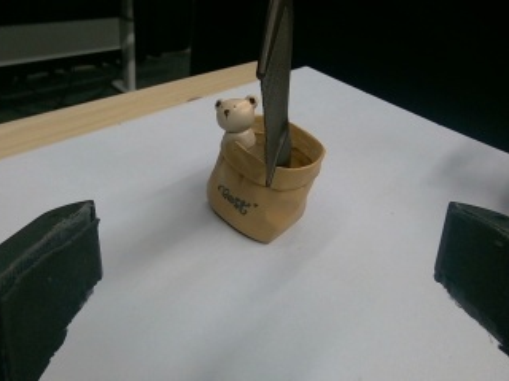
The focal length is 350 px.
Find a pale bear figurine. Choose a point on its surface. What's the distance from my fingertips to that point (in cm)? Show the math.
Where the fingertips would meet: pixel (268, 210), depth: about 11.2 cm
Pale bear figurine: pixel (236, 110), depth: about 24.0 cm
Forward = object depth - fingertip depth = 24.0 - 11.2 = 12.8 cm
Right of the fingertips: about -1.0 cm
Down from the fingertips: about -6.2 cm
Distance = sqrt(forward^2 + right^2 + down^2) = sqrt(12.8^2 + (-1.0)^2 + (-6.2)^2) = 14.3 cm
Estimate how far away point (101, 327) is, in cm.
20.9
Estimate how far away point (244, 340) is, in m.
0.217
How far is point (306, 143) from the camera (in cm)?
27.7
